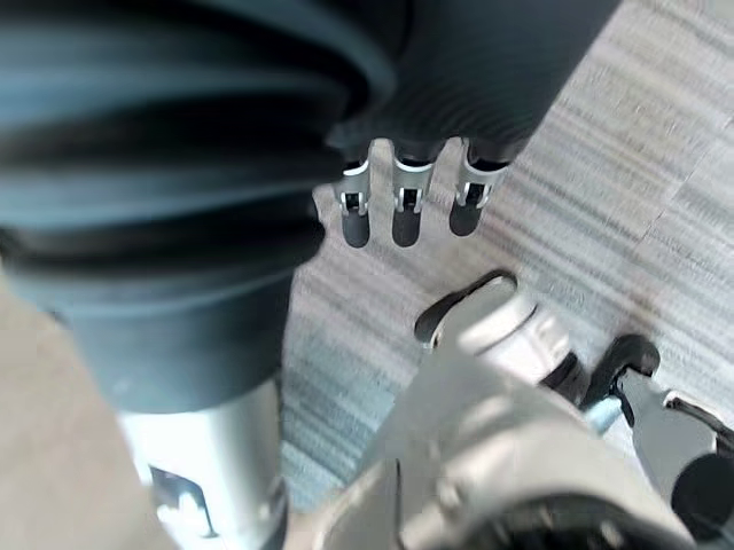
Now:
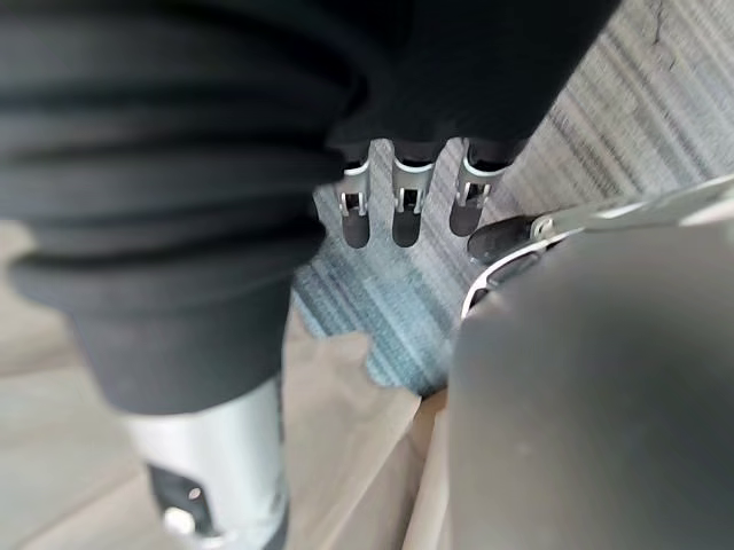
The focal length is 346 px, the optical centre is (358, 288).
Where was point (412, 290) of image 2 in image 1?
[383, 389]
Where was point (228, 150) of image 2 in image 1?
on the gripper
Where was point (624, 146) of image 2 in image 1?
[508, 208]
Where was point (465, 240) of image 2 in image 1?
[412, 327]
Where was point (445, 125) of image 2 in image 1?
on the gripper
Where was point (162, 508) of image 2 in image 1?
on the gripper
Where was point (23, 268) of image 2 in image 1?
on the gripper
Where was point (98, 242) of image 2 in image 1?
moved
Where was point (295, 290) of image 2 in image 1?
hidden
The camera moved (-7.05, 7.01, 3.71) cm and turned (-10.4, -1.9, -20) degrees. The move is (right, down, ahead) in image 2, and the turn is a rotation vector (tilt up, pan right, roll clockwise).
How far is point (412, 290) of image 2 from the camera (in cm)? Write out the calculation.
Match in image 1: (383, 389)
Lens distortion: small
Without the rotation = (383, 389) rotated by (10.4, 1.9, 20) degrees = (369, 329)
Shift in x = 369 − 412 = -43 px
Pixels from centre = 369 − 358 = 11 px
Depth = (focal length × move right − pixels from centre × move ahead) / shift = (346 × (-7.05) − 11 × 3.71) / (-43) = (-2439.3 − 40.81) / (-43) = -2480.11 / (-43) = 57.7 cm
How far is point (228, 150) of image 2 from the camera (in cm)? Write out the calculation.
Match in image 1: it moves with the camera, so can't triangulate
Depth ≈ 4.8 cm
